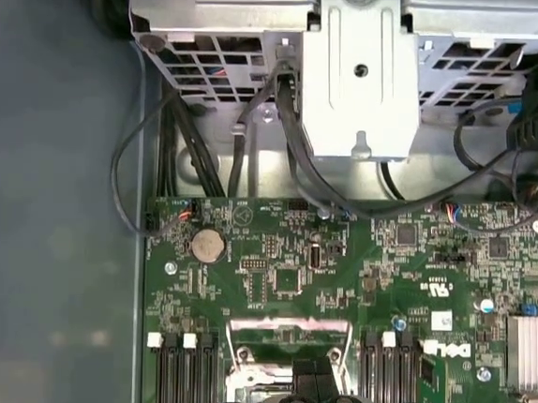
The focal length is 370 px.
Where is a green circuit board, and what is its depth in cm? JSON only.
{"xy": [265, 279], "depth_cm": 23.1}
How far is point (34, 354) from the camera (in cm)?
13.3
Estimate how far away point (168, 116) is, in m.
0.25
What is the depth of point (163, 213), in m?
0.23
